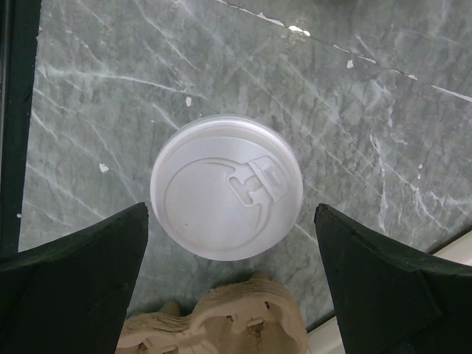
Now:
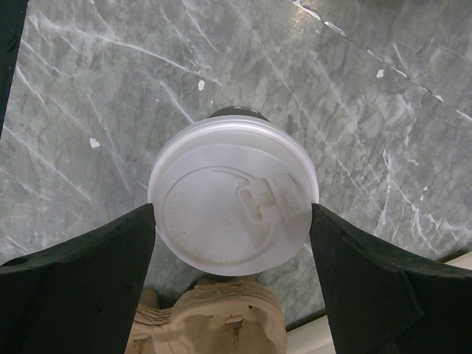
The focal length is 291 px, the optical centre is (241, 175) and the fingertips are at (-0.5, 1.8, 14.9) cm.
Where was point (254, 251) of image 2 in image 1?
[251, 233]
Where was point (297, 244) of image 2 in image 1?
[288, 222]
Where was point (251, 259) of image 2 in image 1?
[249, 242]
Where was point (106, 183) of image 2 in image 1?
[118, 203]
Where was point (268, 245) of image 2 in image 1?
[262, 226]
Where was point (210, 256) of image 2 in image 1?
[212, 243]
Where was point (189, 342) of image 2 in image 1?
[211, 346]
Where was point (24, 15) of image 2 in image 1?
[34, 67]
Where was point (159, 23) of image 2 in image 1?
[144, 54]
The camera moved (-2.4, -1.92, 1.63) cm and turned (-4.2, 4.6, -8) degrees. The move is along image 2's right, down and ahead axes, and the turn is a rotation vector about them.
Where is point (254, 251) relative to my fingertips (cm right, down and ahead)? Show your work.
Match in image 1: (251, 233)
Lens distortion: small
With the camera's turn undone = (251, 233) rotated by (4.2, -4.6, 8) degrees = (221, 210)
Disparity in y = 210 - 251 = -41 px
Pixels from centre = 210 - 175 = 35 px
Depth = (focal length * move down - pixels from centre * move ahead) / disparity = (291 * (-1.92) - 35 * 1.63) / (-41) = (-558.72 - 57.05) / (-41) = -615.77 / (-41) = 15.0 cm
Right of the camera = (x - centre x) * depth / focal length = (254 - 241) * 15.0 / 291 = 0.7 cm
Down from the camera = (y - centre y) * depth / focal length = (251 - 175) * 15.0 / 291 = 3.9 cm
From the fingertips = (right, down, depth) - fingertips = (0.7, 3.9, 15.0) - (-0.5, 1.8, 14.9) = (1.2, 2.1, 0.1) cm
Would the fingertips close on that exact spot? maybe
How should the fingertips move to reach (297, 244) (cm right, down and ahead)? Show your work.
Match in image 1: (288, 222)
Lens distortion: small
With the camera's turn undone = (288, 222) rotated by (4.2, -4.6, 8) degrees = (259, 204)
Disparity in y = 204 - 244 = -40 px
Pixels from centre = 204 - 175 = 29 px
Depth = (focal length * move down - pixels from centre * move ahead) / disparity = (291 * (-1.92) - 29 * 1.63) / (-40) = (-558.72 - 47.27) / (-40) = -605.99 / (-40) = 15.1 cm
Right of the camera = (x - centre x) * depth / focal length = (297 - 241) * 15.1 / 291 = 2.9 cm
Down from the camera = (y - centre y) * depth / focal length = (244 - 175) * 15.1 / 291 = 3.6 cm
From the fingertips = (right, down, depth) - fingertips = (2.9, 3.6, 15.1) - (-0.5, 1.8, 14.9) = (3.4, 1.8, 0.2) cm
Would the fingertips close on that exact spot? maybe
